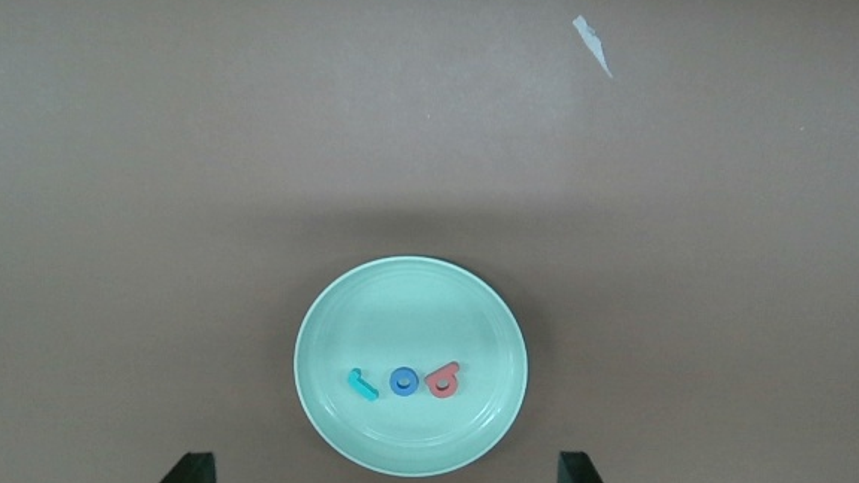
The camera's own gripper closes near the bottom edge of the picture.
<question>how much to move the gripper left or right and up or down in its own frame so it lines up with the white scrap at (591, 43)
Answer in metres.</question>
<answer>Right by 0.143 metres; up by 0.198 metres.</answer>
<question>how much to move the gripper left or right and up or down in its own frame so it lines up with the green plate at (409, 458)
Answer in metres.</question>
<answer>Left by 0.005 metres; down by 0.160 metres.</answer>
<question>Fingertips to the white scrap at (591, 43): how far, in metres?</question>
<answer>0.401 metres.</answer>
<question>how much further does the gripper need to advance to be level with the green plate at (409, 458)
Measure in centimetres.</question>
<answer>34.5 centimetres.</answer>
